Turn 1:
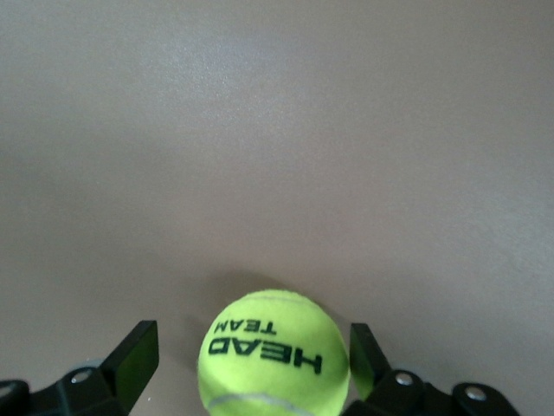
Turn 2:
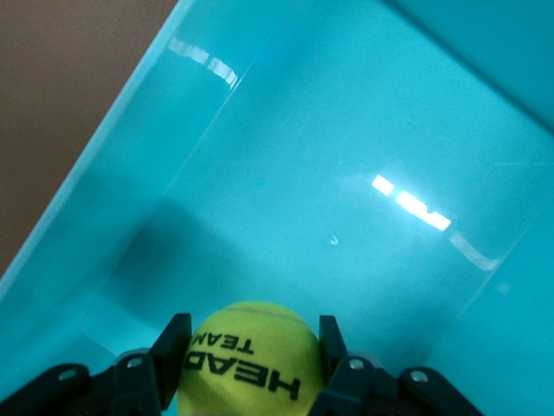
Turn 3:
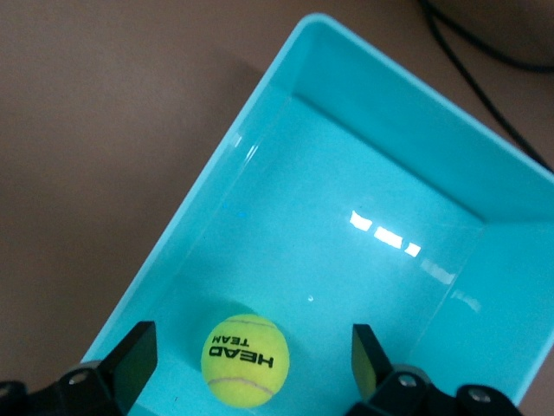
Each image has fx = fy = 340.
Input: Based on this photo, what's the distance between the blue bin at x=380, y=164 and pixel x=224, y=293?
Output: ~6.8 inches.
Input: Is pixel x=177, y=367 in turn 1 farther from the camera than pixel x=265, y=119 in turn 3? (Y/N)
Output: N.
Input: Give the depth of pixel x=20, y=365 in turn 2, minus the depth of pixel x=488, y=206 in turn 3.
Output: -4.1 inches.
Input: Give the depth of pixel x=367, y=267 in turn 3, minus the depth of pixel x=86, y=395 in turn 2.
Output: 7.5 inches.
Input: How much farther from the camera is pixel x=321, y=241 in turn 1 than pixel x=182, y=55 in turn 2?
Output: 1.8 inches.
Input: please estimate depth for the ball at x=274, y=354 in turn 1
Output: ~5.2 inches.
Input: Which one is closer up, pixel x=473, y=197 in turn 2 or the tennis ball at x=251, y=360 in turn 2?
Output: The tennis ball at x=251, y=360 in turn 2.
